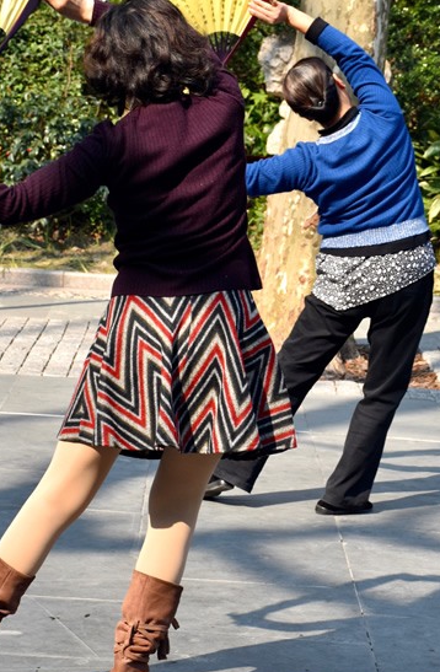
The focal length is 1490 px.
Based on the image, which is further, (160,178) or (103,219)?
(103,219)

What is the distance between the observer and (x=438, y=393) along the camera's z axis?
840 centimetres

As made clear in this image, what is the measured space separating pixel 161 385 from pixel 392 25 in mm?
9199

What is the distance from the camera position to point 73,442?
370 centimetres

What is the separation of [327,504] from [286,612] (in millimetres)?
1194

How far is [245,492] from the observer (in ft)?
20.1

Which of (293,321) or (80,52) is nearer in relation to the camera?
(293,321)

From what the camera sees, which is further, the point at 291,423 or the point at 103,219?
the point at 103,219

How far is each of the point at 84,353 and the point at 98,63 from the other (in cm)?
525

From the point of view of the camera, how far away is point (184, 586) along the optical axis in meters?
4.90

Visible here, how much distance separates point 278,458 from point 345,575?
5.39ft

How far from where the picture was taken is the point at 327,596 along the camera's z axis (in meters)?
4.90

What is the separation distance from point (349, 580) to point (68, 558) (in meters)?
0.97

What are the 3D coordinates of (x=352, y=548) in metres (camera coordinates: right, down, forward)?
(0.48, 0.78, 5.47)

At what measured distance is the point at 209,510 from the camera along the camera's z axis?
588 cm

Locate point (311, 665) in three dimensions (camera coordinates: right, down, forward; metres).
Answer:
(0.26, 0.95, 4.29)

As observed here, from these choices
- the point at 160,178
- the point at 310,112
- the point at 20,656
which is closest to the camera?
the point at 160,178

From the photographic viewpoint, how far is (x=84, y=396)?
3685mm

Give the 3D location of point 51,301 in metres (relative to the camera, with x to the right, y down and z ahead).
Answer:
(-1.18, -0.24, 10.37)

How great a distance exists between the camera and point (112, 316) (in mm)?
3696

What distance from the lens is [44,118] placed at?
40.3 ft

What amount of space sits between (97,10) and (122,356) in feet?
3.09

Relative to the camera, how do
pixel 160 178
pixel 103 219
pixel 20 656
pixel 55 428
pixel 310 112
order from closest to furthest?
pixel 160 178 < pixel 20 656 < pixel 310 112 < pixel 55 428 < pixel 103 219
